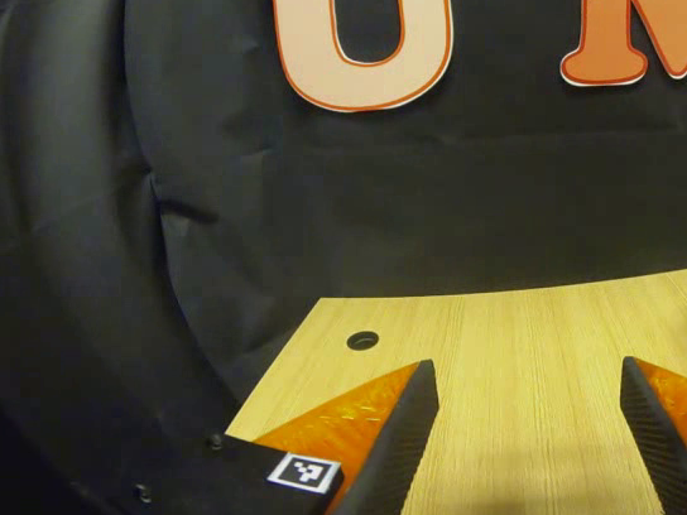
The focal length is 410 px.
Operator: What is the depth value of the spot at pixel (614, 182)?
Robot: Estimated at 454 millimetres.
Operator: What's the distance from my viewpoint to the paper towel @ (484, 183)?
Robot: I don't see the paper towel anywhere in the frame.
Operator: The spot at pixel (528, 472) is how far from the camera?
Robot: 340 millimetres or so.
